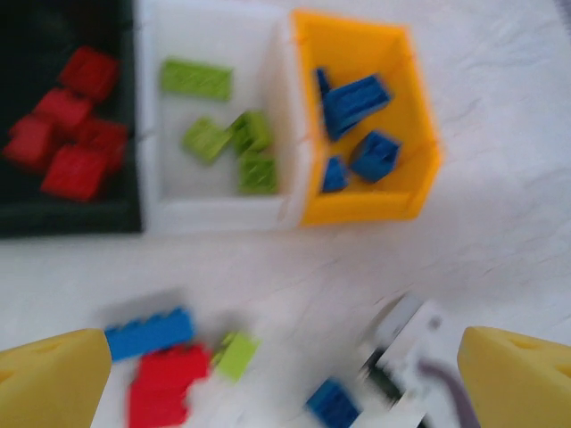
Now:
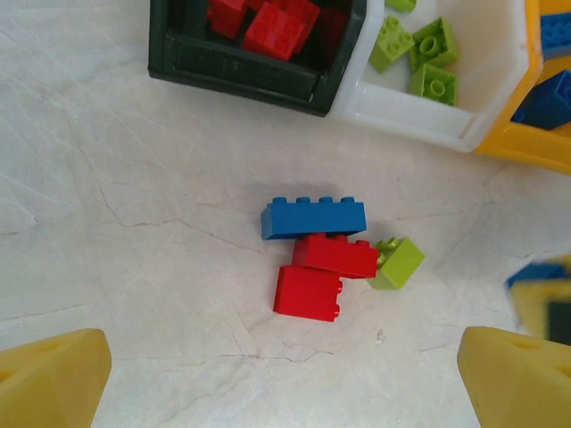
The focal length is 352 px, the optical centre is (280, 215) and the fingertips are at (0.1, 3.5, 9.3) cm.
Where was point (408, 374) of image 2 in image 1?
out of view
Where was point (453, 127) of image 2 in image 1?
[268, 213]
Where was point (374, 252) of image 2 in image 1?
[206, 356]
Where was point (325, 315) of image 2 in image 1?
[173, 420]
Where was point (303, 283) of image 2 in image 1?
[144, 399]
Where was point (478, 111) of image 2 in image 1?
[290, 192]
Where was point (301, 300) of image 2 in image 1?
[145, 416]
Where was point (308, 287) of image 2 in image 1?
[150, 403]
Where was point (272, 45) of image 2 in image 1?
[73, 188]
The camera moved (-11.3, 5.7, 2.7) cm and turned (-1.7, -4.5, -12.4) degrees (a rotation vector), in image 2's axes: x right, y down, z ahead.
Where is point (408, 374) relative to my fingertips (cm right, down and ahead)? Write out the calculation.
Match in image 1: out of view, so can't triangulate
Depth by eye ~ 25.0 cm
Right of the camera ~ 9.2 cm
Down from the camera ~ 11.5 cm
Offset = (right, down, depth) - fingertips = (9.2, 11.5, 25.0) - (0.1, 3.5, 9.3) = (9.1, 8.0, 15.7) cm
Between the fingers? no
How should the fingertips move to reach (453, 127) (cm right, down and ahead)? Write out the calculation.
Match in image 1: (268, 213)
Lens distortion: small
Corrected for the turn = (268, 213) rotated by (1.7, 4.5, 12.4) degrees = (297, 203)
Shift in x = 297 - 453 = -156 px
Pixels from centre = 297 - 280 = 17 px
Depth = (focal length * move right - pixels from centre * move ahead) / shift = (352 * (-11.3) - 17 * 2.7) / (-156) = (-3977.6 - 45.9) / (-156) = -4023.5 / (-156) = 25.8 cm
Right of the camera ~ 12.9 cm
Down from the camera ~ -6.5 cm
Offset = (right, down, depth) - fingertips = (12.9, -6.5, 25.8) - (0.1, 3.5, 9.3) = (12.8, -10.0, 16.5) cm
Between the fingers? no
